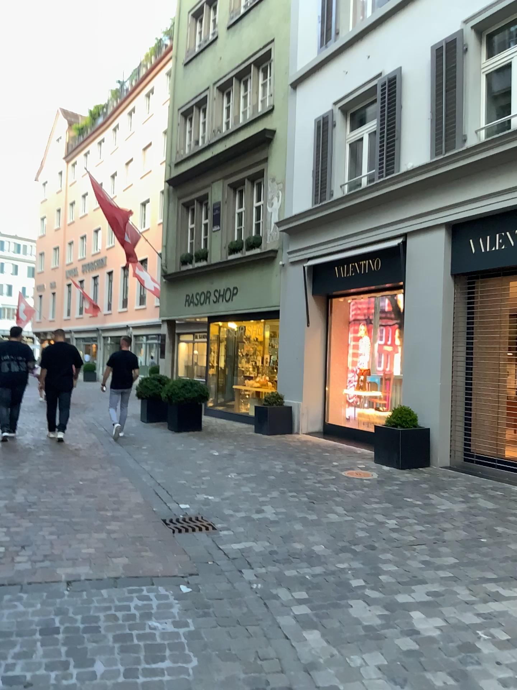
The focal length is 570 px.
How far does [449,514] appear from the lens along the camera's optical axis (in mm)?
4898

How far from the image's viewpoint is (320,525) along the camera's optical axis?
4551mm

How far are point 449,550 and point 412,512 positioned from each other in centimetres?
86

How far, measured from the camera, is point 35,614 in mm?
2809

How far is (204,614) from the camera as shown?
295 cm

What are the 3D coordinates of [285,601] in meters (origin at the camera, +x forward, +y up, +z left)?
(3.16, -1.46, -0.15)

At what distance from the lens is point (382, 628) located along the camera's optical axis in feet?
9.47

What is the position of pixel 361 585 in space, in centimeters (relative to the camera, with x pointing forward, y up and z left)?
(342, -148, -62)

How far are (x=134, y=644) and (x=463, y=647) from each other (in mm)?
1540

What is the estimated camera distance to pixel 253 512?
488 cm

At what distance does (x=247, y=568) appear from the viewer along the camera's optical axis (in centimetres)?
363

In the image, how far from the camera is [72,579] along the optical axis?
3283 millimetres

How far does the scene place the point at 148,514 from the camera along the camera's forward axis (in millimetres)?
4707

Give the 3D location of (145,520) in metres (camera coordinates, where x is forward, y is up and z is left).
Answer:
(4.55, -1.45, 0.89)
